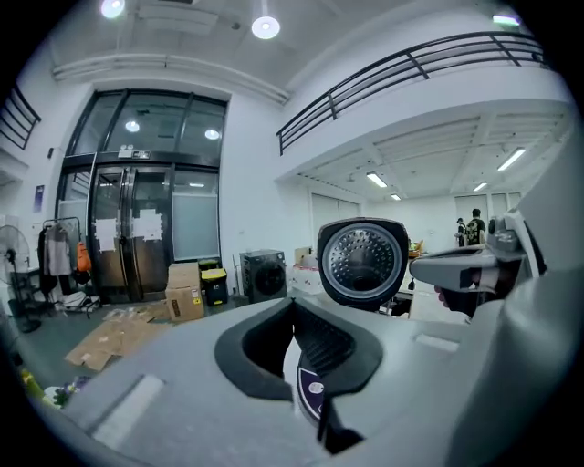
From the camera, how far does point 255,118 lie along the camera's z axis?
272.1 cm

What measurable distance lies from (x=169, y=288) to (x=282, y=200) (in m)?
2.764

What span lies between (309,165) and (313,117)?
3.306ft

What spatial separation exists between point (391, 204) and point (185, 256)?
24.833 ft

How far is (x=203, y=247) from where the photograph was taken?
244.8cm

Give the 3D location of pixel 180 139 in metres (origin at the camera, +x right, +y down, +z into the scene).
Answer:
(-2.228, -1.895, 2.022)

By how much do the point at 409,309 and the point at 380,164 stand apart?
2566 millimetres

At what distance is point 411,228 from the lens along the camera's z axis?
4.804 meters

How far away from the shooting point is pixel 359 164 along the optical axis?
8.998 feet

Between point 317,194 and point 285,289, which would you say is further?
point 317,194

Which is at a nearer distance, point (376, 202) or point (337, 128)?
point (337, 128)

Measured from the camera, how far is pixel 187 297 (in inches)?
59.01

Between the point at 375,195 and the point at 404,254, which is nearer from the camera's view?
the point at 404,254

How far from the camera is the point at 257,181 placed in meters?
2.826

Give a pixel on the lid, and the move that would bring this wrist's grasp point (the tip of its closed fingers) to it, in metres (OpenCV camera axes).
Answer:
(362, 259), offset (0.203, 0.026, 0.258)

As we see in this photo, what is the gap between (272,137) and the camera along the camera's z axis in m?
3.025

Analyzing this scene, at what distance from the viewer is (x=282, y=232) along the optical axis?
125.56 inches

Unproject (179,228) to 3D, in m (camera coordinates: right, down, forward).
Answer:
(-2.058, -0.067, 2.155)
